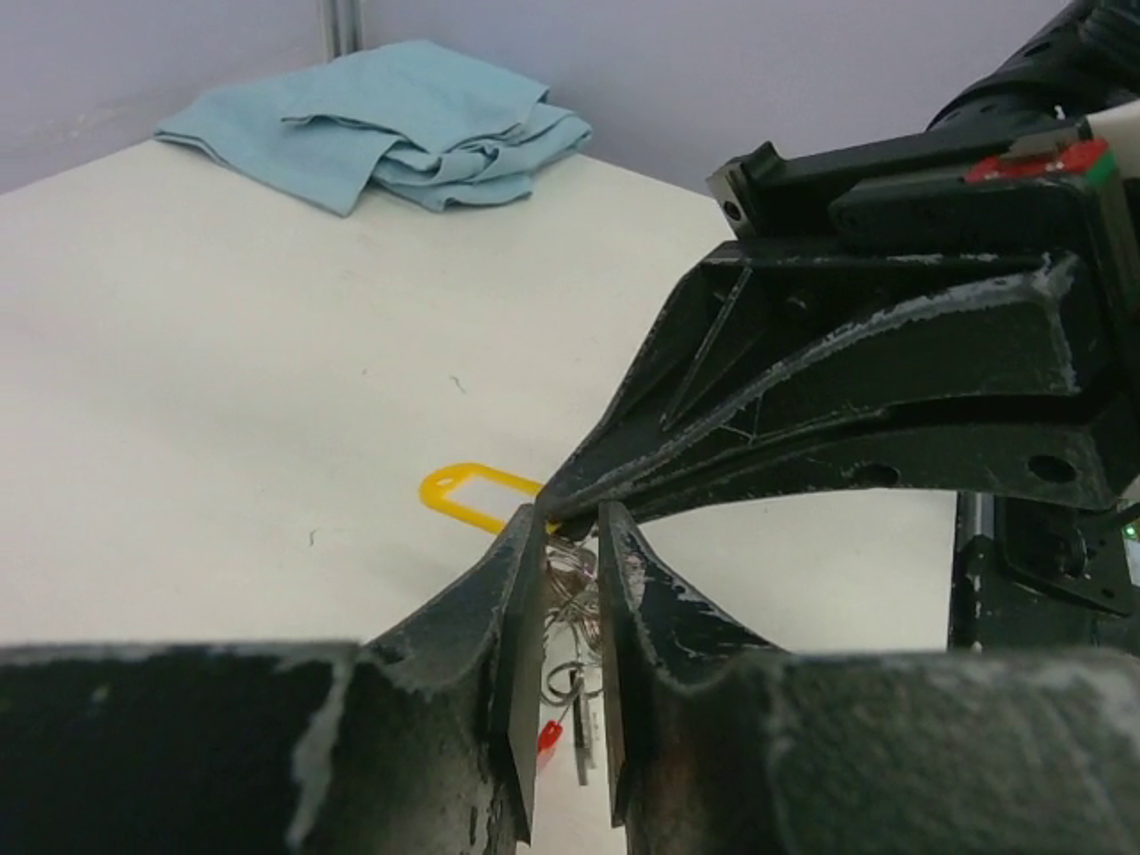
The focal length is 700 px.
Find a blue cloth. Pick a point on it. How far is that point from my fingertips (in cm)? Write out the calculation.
Where the fingertips would meet: at (569, 516), depth ~ 14.9 cm
Blue cloth: at (421, 120), depth ~ 59.9 cm
Forward = object depth - fingertip depth = 59.9 - 14.9 = 45.0 cm
Right of the fingertips ~ -13.6 cm
Down from the fingertips ~ -28.4 cm
Total distance = sqrt(forward**2 + right**2 + down**2) = sqrt(45.0**2 + (-13.6)**2 + (-28.4)**2) = 54.9 cm
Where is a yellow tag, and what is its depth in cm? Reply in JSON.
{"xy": [476, 494], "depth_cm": 37.4}
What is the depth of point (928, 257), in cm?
12.5
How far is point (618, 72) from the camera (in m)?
0.69
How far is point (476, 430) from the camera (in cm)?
40.8
